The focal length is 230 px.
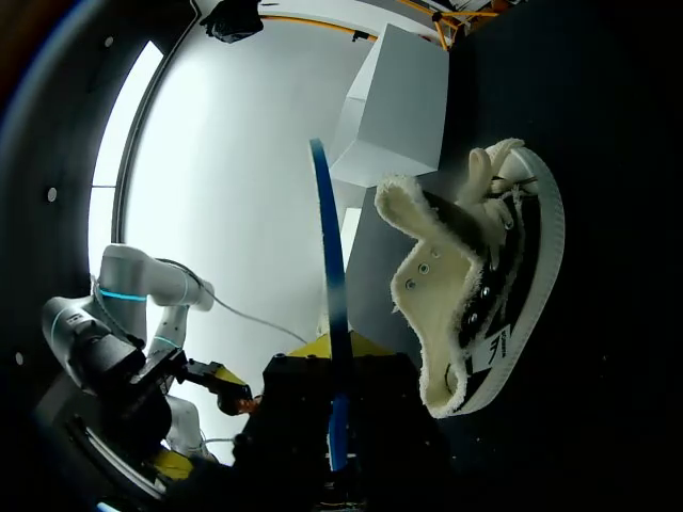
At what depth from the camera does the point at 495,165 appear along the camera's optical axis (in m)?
0.137

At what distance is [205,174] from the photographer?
1.324m

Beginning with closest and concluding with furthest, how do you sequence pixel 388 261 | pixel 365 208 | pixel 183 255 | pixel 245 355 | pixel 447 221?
1. pixel 447 221
2. pixel 388 261
3. pixel 365 208
4. pixel 183 255
5. pixel 245 355

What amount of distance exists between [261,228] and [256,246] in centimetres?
13.6

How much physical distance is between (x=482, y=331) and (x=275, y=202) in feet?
4.946

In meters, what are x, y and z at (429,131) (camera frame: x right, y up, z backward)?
(0.140, 0.199, -0.306)

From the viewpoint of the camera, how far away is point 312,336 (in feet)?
5.720

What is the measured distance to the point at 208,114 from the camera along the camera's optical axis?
1205mm

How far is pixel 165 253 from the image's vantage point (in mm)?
1380

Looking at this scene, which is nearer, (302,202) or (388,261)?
(388,261)

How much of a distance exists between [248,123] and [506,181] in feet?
5.389

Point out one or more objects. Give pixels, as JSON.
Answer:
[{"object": "white rubber sole", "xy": [549, 241]}]

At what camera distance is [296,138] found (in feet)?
4.484

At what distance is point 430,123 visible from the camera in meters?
0.304

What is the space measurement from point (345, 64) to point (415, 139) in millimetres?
1550

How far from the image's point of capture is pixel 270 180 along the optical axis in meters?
1.418

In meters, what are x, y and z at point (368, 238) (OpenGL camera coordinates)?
(0.067, 0.042, -0.588)

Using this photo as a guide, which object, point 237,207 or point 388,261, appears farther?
point 237,207
